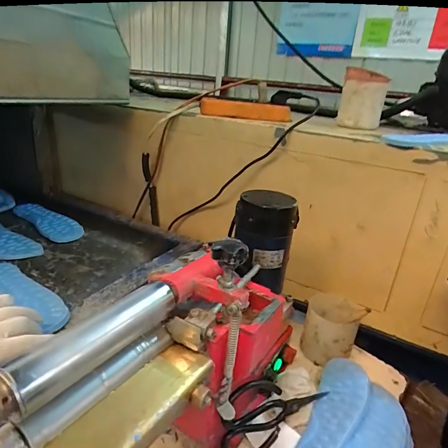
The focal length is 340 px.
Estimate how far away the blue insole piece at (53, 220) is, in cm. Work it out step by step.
Edges: (13, 208), (81, 237)
True span ≈ 17.7 cm
Span in the image = √((81 − 13)² + (237 − 208)²) = 74 px
Depth = focal length × true span / span in the image = 340 × 17.7 / 74 = 81.3 cm
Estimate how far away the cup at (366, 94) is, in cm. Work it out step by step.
Edges: (368, 69), (353, 128)
True span ≈ 13.3 cm
Span in the image = √((368 − 353)² + (128 − 69)²) = 61 px
Depth = focal length × true span / span in the image = 340 × 13.3 / 61 = 74.1 cm
